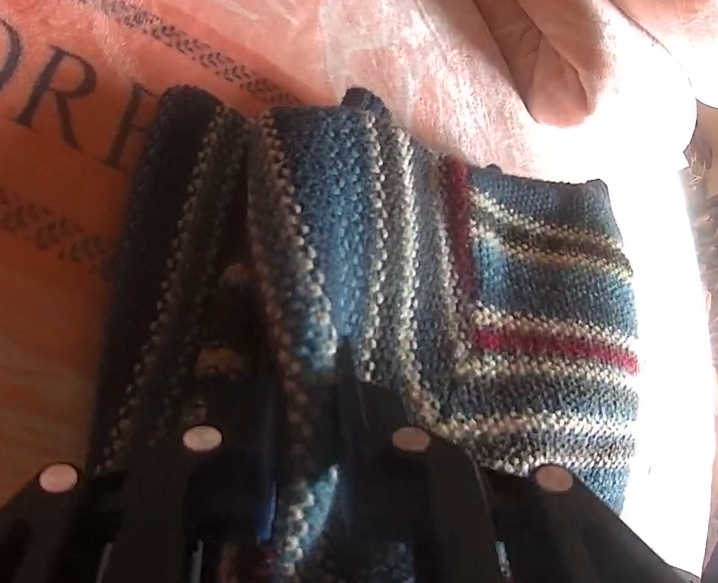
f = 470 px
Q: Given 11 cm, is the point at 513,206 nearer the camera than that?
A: No
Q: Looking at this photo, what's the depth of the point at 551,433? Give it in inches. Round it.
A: It's about 6 in away.
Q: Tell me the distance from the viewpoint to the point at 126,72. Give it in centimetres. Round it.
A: 16 cm from the camera.
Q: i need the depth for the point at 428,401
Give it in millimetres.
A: 145 mm from the camera.
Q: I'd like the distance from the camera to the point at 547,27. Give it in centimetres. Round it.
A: I'd estimate 36 cm.
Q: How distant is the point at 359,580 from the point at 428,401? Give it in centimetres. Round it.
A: roughly 6 cm
